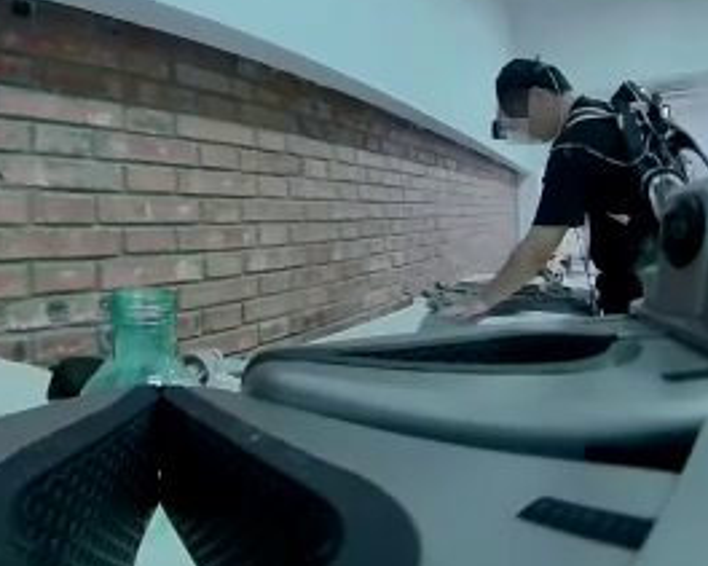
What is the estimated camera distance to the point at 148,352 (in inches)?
12.81

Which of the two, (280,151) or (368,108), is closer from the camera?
(280,151)

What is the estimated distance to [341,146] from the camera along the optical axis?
1.207 meters

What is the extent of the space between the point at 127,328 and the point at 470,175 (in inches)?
95.25

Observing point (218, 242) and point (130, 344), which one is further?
point (218, 242)

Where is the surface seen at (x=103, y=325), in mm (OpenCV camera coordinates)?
(-398, 89, 592)

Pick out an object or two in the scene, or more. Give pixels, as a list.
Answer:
- person (588, 191)

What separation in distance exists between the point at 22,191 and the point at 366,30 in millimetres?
1017

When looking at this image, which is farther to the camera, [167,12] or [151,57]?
[151,57]

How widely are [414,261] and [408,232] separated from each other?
125 millimetres

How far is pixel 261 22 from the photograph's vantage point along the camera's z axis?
686 mm

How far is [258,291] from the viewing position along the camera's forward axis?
0.927m

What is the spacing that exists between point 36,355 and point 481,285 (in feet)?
5.285

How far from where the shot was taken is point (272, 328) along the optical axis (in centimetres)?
98.4

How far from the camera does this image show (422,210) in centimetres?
179.7

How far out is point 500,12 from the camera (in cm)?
330.9

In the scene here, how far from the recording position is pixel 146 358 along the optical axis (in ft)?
1.064

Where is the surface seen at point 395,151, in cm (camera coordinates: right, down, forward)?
(17.2, -47.3, 154.7)
